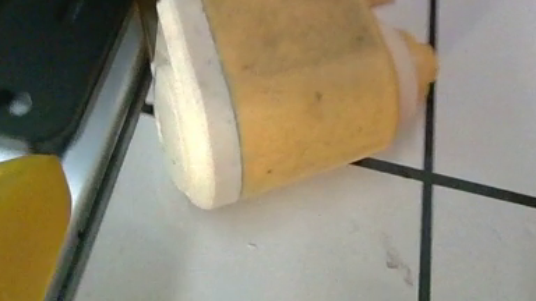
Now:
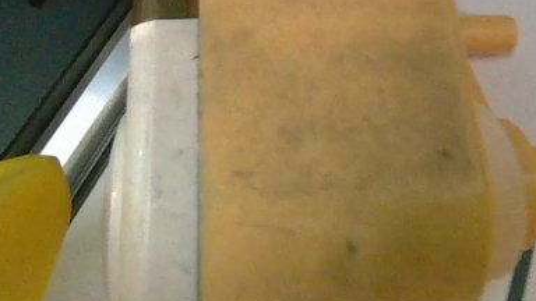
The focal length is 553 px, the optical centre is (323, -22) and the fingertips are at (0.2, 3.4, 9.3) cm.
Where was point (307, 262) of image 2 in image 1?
[295, 108]
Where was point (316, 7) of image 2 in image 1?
out of view
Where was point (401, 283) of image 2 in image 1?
[350, 114]
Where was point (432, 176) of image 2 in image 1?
[355, 51]
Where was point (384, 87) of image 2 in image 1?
[316, 8]
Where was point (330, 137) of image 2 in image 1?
[292, 40]
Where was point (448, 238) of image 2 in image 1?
[371, 85]
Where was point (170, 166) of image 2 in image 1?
[205, 69]
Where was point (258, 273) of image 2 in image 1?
[270, 118]
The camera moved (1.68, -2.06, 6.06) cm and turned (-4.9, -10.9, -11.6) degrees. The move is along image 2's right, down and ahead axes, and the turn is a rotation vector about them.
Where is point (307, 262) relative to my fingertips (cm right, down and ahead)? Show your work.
In image 1: (295, 108)
Lens distortion: small
Without the rotation = (295, 108) rotated by (4.9, 10.9, 11.6) degrees = (379, 62)
Parallax in y = 62 - 262 = -200 px
Pixels from centre = 62 - (-22) = 84 px
Depth = (focal length × move down - pixels from centre × move ahead) / parallax = (553 × (-2.06) - 84 × 6.06) / (-200) = (-1139.18 - 509.04) / (-200) = -1648.22 / (-200) = 8.2 cm
Right of the camera = (x - centre x) × depth / focal length = (307 - 323) × 8.2 / 553 = -0.2 cm
Down from the camera = (y - centre y) × depth / focal length = (262 - (-22)) × 8.2 / 553 = 4.2 cm
From the fingertips = (right, down, depth) - fingertips = (-0.2, 4.2, 8.2) - (0.2, 3.4, 9.3) = (-0.4, 0.8, -1.1) cm
Would the fingertips close on that exact spot? yes
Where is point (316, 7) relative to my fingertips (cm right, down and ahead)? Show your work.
In image 1: out of view, so can't triangulate
Estimated depth ≈ 9.8 cm
Right of the camera = (x - centre x) × depth / focal length = (316 - 323) × 9.8 / 553 = -0.1 cm
Down from the camera = (y - centre y) × depth / focal length = (7 - (-22)) × 9.8 / 553 = 0.5 cm
From the fingertips = (right, down, depth) - fingertips = (-0.1, 0.5, 9.8) - (0.2, 3.4, 9.3) = (-0.3, -2.9, 0.5) cm
Would the fingertips close on that exact spot? no
